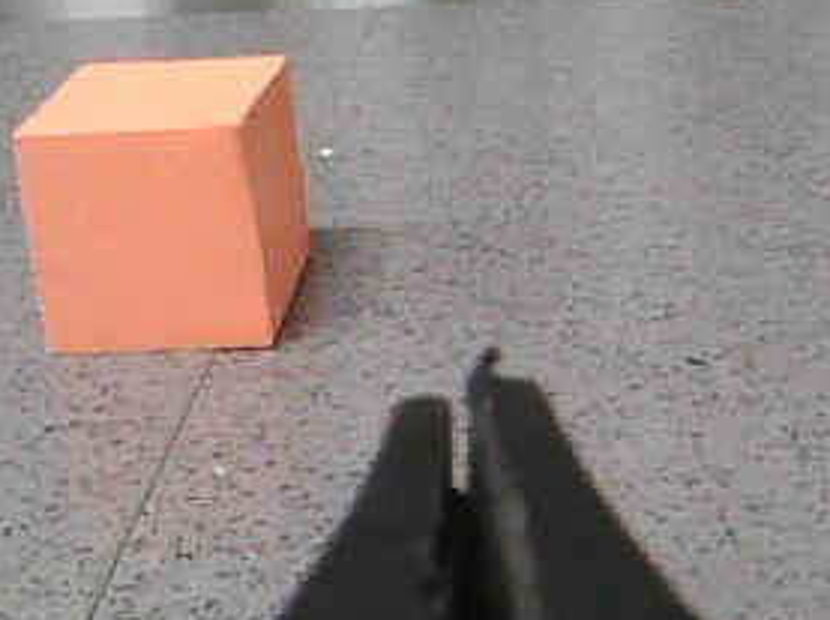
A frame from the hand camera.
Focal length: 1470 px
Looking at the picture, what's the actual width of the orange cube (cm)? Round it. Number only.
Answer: 8
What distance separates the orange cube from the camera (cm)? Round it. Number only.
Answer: 38
